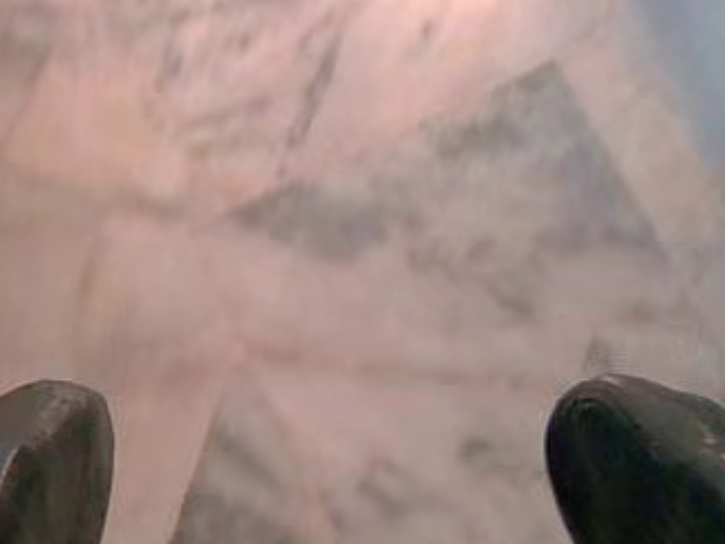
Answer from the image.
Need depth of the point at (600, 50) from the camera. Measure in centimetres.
73 centimetres.
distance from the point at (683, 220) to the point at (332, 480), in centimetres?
32 centimetres.
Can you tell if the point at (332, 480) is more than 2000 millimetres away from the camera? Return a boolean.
False
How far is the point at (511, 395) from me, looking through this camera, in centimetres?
66 centimetres.
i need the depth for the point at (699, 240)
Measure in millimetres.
700 millimetres.
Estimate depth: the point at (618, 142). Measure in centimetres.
71 centimetres.
